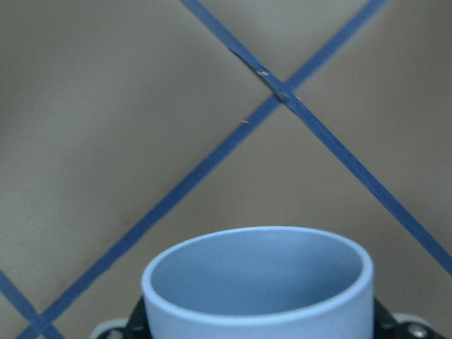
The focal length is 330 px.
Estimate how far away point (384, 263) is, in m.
0.241
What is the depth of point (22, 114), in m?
0.239
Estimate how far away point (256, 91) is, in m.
0.245
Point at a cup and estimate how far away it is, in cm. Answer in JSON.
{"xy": [263, 282], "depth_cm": 14.3}
